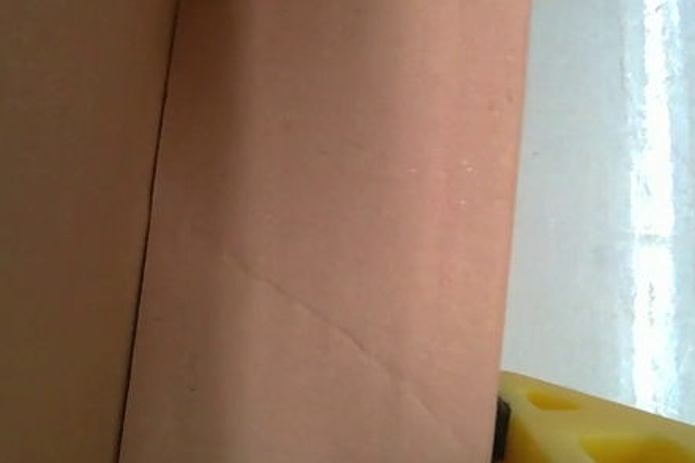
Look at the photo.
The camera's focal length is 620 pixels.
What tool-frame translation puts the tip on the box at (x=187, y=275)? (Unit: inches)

0.5 left / 1.2 up / 0.4 back

